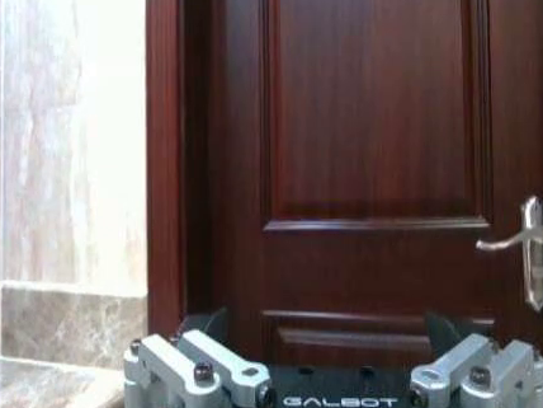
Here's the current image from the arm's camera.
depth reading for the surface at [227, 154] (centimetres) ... 89.3
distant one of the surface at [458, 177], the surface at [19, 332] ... surface at [19, 332]
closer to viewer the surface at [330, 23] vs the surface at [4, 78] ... surface at [330, 23]
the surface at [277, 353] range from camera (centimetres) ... 86.1
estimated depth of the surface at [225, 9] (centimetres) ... 89.5
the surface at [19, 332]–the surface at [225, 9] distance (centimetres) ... 67.7
